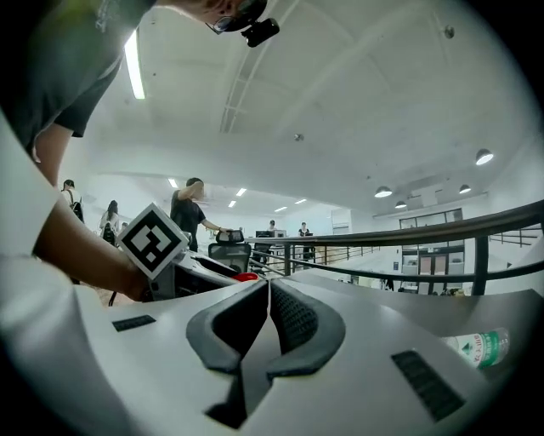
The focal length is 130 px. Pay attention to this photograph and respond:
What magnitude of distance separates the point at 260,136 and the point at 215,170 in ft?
4.783

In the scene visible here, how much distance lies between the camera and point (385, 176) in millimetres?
3745

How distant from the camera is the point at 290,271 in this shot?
1.289 meters

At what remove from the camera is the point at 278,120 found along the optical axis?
101.04 inches

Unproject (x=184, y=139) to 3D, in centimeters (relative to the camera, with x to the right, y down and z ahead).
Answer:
(-187.4, -168.1, 235.0)

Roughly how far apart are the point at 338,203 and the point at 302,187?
1833mm

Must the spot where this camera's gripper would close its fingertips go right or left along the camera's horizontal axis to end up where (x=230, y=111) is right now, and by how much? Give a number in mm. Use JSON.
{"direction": "left", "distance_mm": 773}

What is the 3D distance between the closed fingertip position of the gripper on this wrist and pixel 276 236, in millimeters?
3535

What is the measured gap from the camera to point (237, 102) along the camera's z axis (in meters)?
2.021

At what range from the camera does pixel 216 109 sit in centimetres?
210.4

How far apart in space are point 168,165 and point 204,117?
129.4 centimetres

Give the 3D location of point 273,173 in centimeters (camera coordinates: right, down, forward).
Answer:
(11.9, -108.3, 330.6)

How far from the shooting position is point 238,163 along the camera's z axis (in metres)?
2.916

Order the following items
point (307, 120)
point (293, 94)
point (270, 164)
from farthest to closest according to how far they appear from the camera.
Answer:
point (270, 164) > point (307, 120) > point (293, 94)

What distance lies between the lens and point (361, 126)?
234.4 centimetres

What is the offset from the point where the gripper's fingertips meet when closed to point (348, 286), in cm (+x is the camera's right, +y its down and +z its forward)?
(39.4, 29.8, 41.7)

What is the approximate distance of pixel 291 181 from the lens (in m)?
3.560

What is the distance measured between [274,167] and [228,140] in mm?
1347

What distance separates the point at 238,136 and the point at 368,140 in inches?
133.45

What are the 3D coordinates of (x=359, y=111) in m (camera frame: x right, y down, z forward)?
(1.967, -2.247, 2.011)

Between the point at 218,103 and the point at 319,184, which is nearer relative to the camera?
the point at 218,103

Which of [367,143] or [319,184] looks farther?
[319,184]

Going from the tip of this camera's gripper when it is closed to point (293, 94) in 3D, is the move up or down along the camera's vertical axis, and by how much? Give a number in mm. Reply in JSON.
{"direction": "up", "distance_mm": 2399}

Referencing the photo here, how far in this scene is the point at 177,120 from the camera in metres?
2.152

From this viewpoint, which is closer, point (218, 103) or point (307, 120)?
point (218, 103)

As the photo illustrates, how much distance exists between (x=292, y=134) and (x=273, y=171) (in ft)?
3.562

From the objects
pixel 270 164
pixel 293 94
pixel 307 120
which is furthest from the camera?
pixel 270 164
